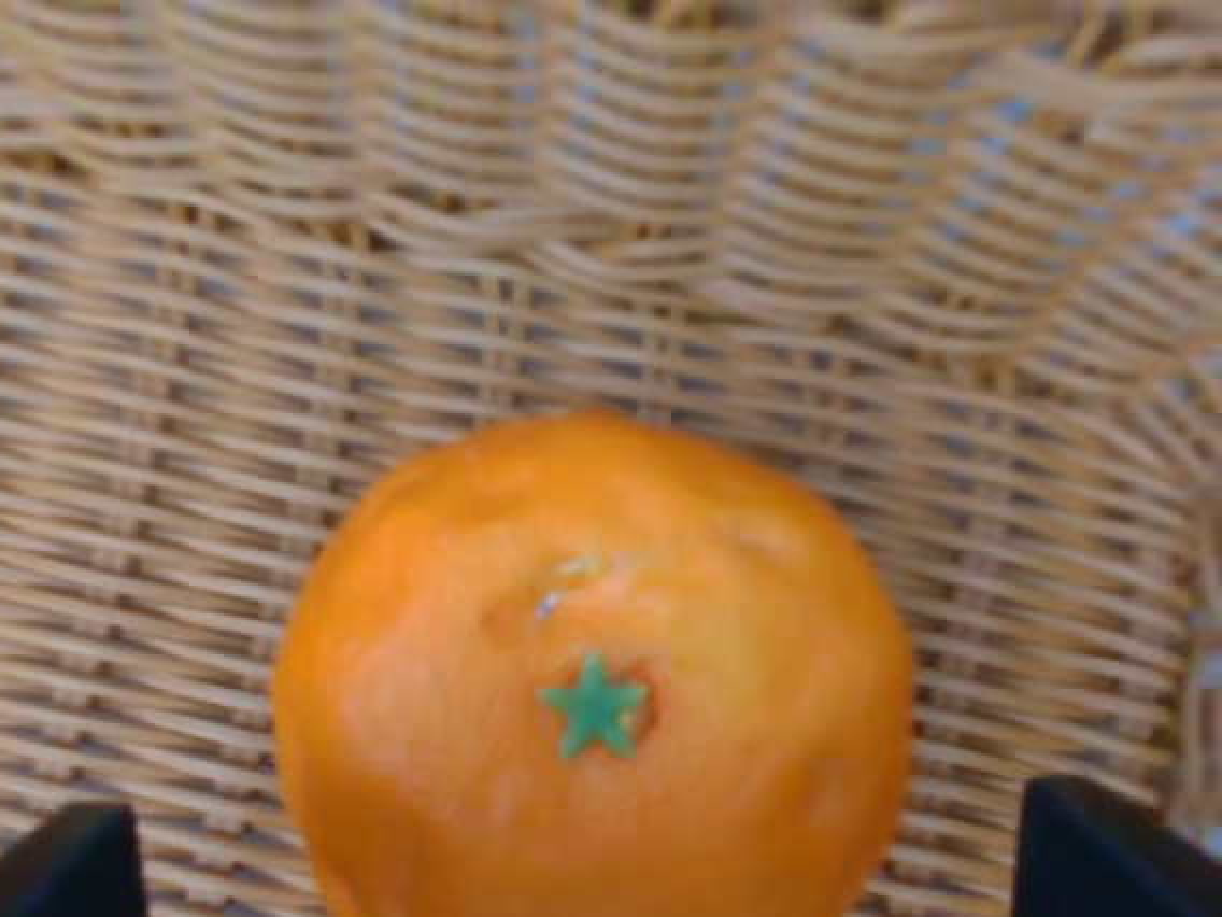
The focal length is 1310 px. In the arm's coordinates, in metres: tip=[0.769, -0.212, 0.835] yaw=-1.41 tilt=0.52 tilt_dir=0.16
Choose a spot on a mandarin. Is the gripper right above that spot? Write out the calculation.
Mandarin: at (599, 722)
Spot straight below the gripper: (557, 832)
Gap right in the image: about 0.005 m
Gap up in the image: about 0.011 m
Image right, in the arm's axes = (cos(yaw), sin(yaw)) = (cos(-1.41), sin(-1.41)) = (0.160, -0.987)
Image up, in the arm's axes = (-sin(yaw), cos(yaw)) = (0.987, 0.160)
Move = gap right * image right + gap up * image up = 0.005 * (0.160, -0.987) + 0.011 * (0.987, 0.160) = (0.012, -0.003) m
Target = tip + move = (0.769, -0.212) + (0.012, -0.003) = (0.781, -0.215) m
Length of the move = sqrt(0.012^2 + (-0.003)^2) = 0.012 m
Lined up (within 0.02 m)? 0.012 < 0.02, so yes
